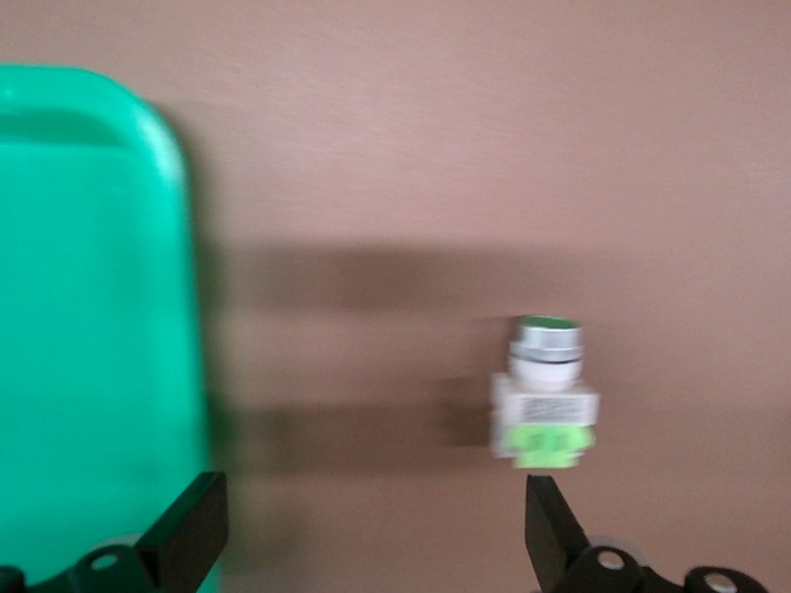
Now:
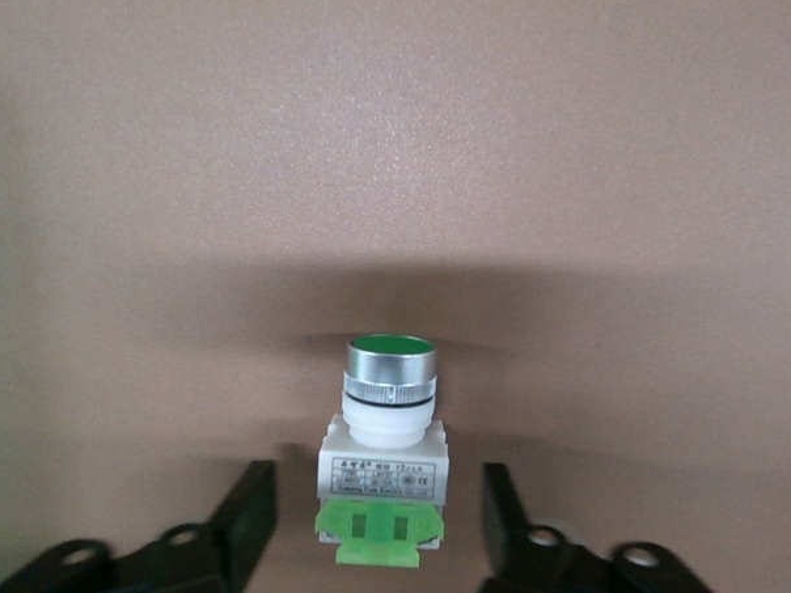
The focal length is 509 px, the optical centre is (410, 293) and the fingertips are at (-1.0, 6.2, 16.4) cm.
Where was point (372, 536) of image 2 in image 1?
[545, 448]
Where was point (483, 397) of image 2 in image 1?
[603, 355]
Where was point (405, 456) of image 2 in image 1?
[565, 395]
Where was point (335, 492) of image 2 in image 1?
[522, 421]
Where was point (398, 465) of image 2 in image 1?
[561, 401]
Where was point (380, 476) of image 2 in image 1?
[550, 409]
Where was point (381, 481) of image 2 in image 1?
[551, 412]
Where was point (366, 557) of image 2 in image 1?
[540, 462]
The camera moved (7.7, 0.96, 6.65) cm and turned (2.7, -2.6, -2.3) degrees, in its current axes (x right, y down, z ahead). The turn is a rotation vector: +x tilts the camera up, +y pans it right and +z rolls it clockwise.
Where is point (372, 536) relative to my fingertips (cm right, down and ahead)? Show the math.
In image 1: (545, 448)
Lens distortion: small
With the camera's turn undone = (545, 448) rotated by (-2.7, 2.6, 2.3) degrees = (565, 483)
Parallax in x = 565 − 372 = 193 px
Pixels from centre = 565 − 410 = 155 px
Depth = (focal length × move right − pixels from centre × move ahead) / parallax = (509 × 7.7 − 155 × 6.65) / 193 = (3919.3 − 1030.75) / 193 = 2888.55 / 193 = 15.0 cm
Right of the camera = (x − centre x) × depth / focal length = (372 − 410) × 15.0 / 509 = -1.1 cm
Down from the camera = (y − centre y) × depth / focal length = (536 − 293) × 15.0 / 509 = 7.2 cm
Offset = (right, down, depth) − fingertips = (-1.1, 7.2, 15.0) − (-1.0, 6.2, 16.4) = (-0.1, 1.0, -1.4) cm
Between the fingers? yes
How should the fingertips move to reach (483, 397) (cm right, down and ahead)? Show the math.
In image 1: (603, 355)
Lens distortion: small
With the camera's turn undone = (603, 355) rotated by (-2.7, 2.6, 2.3) degrees = (628, 389)
Parallax in x = 628 − 483 = 145 px
Pixels from centre = 628 − 410 = 218 px
Depth = (focal length × move right − pixels from centre × move ahead) / parallax = (509 × 7.7 − 218 × 6.65) / 145 = (3919.3 − 1449.7) / 145 = 2469.6 / 145 = 17.0 cm
Right of the camera = (x − centre x) × depth / focal length = (483 − 410) × 17.0 / 509 = 2.4 cm
Down from the camera = (y − centre y) × depth / focal length = (397 − 293) × 17.0 / 509 = 3.5 cm
Offset = (right, down, depth) − fingertips = (2.4, 3.5, 17.0) − (-1.0, 6.2, 16.4) = (3.4, -2.7, 0.6) cm
Between the fingers? no
